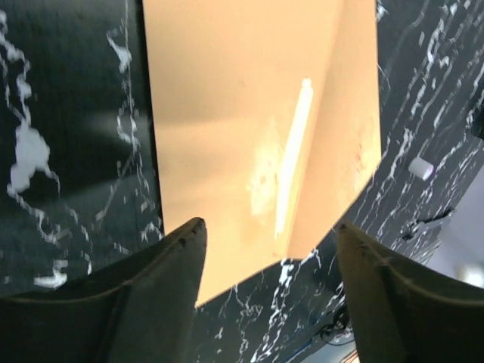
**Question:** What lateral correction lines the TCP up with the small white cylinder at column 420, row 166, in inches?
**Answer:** 6.7 inches right, roughly.

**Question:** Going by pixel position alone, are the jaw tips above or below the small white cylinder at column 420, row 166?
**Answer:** In the image, the jaw tips are below the small white cylinder at column 420, row 166.

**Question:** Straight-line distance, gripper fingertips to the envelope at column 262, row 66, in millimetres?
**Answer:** Distance is 81 millimetres.

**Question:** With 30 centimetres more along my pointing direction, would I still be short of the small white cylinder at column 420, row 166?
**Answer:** No.

